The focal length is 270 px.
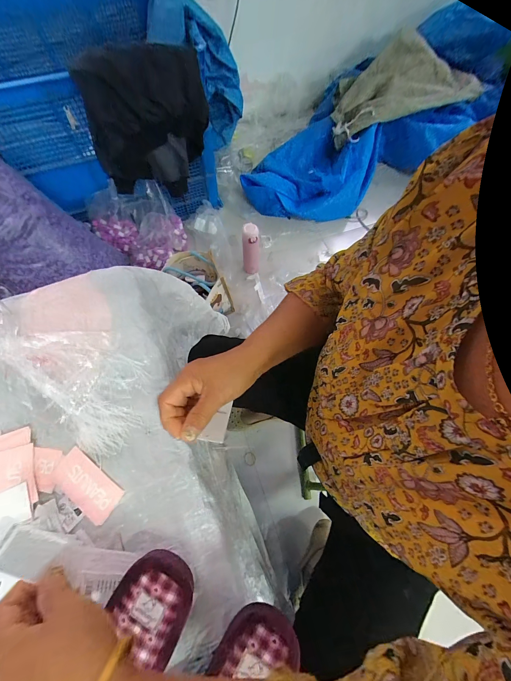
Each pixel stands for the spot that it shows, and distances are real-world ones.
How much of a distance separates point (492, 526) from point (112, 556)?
38.8cm

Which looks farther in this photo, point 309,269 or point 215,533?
point 309,269

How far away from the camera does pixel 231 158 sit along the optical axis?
4.098ft

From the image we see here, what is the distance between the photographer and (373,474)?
265 mm

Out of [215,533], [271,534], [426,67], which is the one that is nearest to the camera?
[215,533]

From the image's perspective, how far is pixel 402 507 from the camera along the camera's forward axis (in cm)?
23.9

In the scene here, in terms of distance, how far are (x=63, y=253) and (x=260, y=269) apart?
26.56 inches

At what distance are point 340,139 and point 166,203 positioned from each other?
827mm

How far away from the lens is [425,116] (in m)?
1.136

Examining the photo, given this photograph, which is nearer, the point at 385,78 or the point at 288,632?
the point at 288,632

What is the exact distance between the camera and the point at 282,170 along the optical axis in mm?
1217

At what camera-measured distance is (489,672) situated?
159 mm

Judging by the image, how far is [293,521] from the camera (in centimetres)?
78.1

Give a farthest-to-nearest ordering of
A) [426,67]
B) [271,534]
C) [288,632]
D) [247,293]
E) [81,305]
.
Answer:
[426,67] > [247,293] > [271,534] > [81,305] > [288,632]

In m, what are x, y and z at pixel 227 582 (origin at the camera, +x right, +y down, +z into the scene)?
(-0.034, 0.288, 0.318)

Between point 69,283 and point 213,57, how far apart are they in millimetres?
934

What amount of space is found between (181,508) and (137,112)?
94.5 centimetres

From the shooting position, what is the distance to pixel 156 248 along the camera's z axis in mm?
1073

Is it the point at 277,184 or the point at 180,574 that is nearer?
the point at 180,574

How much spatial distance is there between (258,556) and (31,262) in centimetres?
94.8

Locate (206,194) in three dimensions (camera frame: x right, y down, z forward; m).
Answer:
(-0.210, -0.633, 1.160)

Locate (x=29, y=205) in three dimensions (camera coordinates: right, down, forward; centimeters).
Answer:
(-62.5, -37.3, 73.8)

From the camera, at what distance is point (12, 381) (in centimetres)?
37.4
